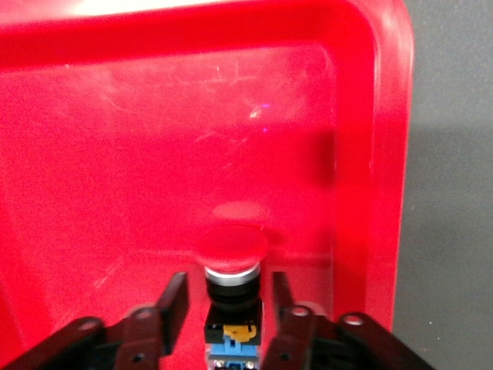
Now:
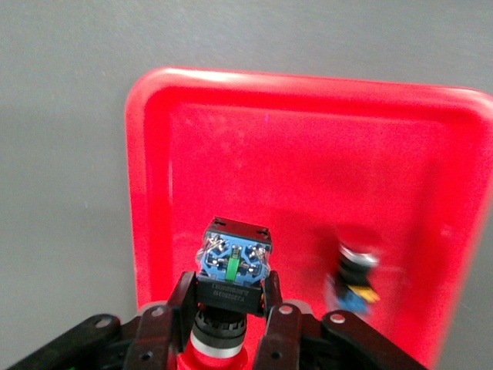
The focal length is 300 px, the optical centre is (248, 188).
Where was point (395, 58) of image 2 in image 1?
out of view
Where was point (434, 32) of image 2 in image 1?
out of view
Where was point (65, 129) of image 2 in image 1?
out of view
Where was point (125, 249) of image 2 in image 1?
out of view
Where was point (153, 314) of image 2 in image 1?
on the gripper
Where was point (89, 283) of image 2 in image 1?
out of view
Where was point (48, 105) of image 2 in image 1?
out of view
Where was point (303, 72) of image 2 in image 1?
out of view
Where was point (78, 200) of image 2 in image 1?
out of view
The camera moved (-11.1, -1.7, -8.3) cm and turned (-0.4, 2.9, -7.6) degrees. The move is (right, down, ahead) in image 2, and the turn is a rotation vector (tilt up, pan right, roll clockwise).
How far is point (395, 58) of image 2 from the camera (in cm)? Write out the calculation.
Match in image 1: out of view, so can't triangulate
Depth by eye ≈ 21.0 cm
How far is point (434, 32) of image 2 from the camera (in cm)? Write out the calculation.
Match in image 1: out of view, so can't triangulate
Depth by eye ≈ 20.4 cm
